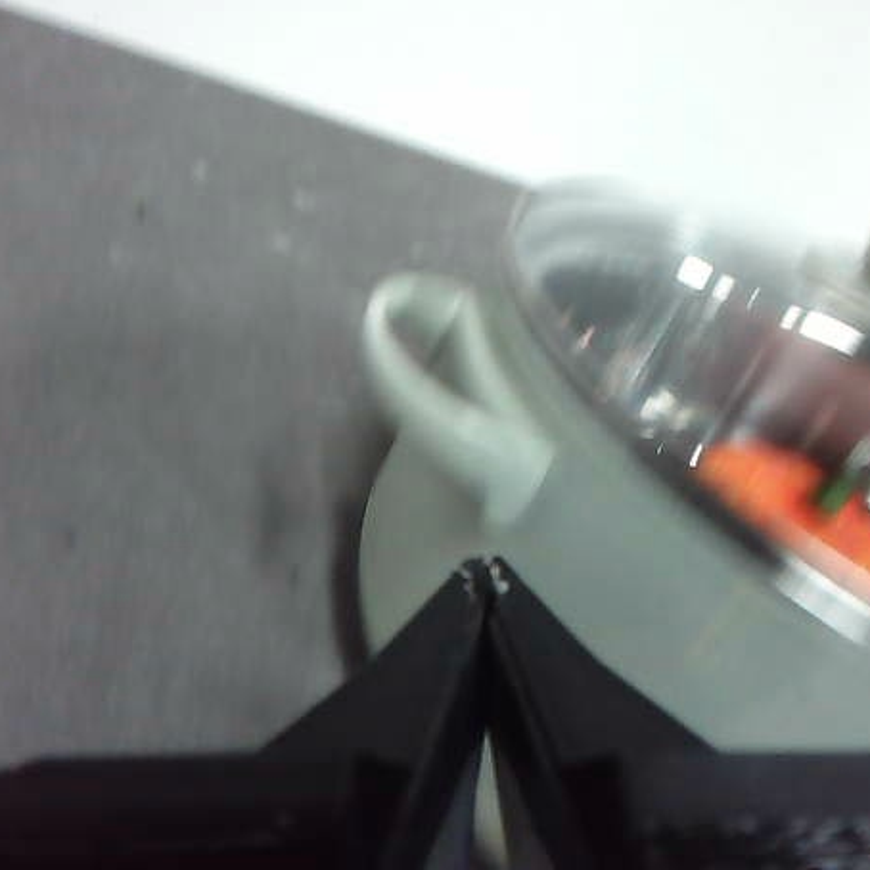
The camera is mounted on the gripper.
range to the steamer at pixel <625, 583> from gripper tips	7.3 cm
